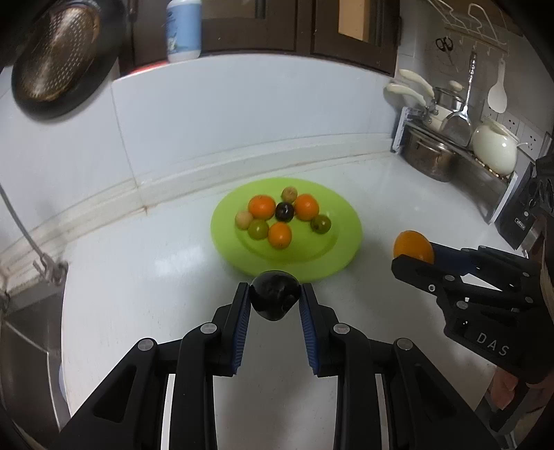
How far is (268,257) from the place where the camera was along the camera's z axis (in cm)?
26.9

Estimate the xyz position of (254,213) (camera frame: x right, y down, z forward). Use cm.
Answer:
(-2.9, -3.1, 30.4)

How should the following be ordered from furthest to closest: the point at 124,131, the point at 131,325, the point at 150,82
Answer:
1. the point at 124,131
2. the point at 150,82
3. the point at 131,325

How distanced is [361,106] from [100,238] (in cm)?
65.3

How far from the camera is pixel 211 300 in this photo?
23.0 centimetres

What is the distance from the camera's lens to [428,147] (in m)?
0.427

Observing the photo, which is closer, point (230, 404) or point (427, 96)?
point (230, 404)

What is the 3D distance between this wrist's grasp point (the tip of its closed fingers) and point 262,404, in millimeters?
125

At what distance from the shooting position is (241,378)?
169 mm

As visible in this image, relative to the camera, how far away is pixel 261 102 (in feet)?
1.113

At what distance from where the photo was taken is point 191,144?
0.333 m

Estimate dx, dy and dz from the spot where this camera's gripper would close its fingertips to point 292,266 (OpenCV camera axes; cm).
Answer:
(2.2, 0.3, 12.3)

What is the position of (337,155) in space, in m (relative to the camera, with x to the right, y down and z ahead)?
(0.160, -0.202, 0.498)

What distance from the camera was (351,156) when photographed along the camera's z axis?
52.2cm

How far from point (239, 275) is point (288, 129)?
1.041 feet

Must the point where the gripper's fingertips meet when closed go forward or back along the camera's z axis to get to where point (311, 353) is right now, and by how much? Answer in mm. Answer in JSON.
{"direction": "back", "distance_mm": 57}

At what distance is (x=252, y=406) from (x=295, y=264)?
0.558ft

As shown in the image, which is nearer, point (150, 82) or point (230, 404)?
point (230, 404)

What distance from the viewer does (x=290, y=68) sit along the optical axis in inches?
12.23

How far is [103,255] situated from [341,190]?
450 millimetres

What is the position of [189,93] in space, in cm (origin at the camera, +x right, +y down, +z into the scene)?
(-13.8, -22.9, 27.0)

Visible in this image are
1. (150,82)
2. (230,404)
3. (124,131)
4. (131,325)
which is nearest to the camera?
(230,404)

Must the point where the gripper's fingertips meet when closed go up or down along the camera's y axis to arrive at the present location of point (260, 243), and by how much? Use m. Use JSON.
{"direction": "up", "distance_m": 0.023}

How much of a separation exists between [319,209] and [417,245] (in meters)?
0.188

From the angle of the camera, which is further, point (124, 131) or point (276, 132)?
point (276, 132)

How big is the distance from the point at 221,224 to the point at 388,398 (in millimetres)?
280

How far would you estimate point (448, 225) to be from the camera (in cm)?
33.8
